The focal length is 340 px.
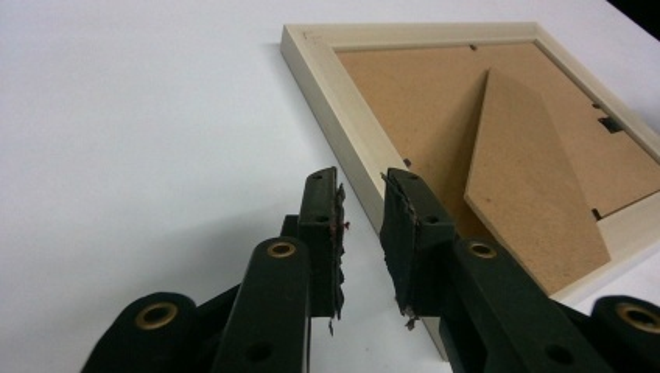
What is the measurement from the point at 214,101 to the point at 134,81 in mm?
42

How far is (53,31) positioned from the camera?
7.17 inches

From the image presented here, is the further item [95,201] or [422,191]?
[95,201]

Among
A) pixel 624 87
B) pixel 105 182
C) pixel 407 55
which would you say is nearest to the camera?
pixel 105 182

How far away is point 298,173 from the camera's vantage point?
6.83 inches

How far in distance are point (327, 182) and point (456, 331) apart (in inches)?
1.96

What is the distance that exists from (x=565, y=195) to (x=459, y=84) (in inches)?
4.34

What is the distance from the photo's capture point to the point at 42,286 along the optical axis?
118mm

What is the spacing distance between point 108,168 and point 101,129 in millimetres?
23

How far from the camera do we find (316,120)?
19.8cm

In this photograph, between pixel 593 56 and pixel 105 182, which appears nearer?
pixel 105 182

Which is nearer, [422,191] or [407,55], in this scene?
[422,191]

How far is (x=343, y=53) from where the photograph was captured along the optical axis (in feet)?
0.71

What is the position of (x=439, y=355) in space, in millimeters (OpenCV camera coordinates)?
(46, 71, 141)

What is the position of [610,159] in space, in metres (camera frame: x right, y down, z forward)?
(0.190, -0.019, 0.226)

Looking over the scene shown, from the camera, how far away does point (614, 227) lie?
189 millimetres

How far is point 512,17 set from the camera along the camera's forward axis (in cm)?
35.5

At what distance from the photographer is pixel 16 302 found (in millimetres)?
114

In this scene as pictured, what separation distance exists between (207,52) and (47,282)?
0.482 feet

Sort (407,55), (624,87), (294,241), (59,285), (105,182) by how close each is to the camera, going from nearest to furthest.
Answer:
(294,241)
(59,285)
(105,182)
(407,55)
(624,87)

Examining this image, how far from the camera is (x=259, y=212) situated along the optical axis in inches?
6.14

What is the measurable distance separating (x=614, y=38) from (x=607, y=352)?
0.49 meters

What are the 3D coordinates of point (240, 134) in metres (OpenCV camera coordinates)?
(-0.047, -0.028, 0.177)
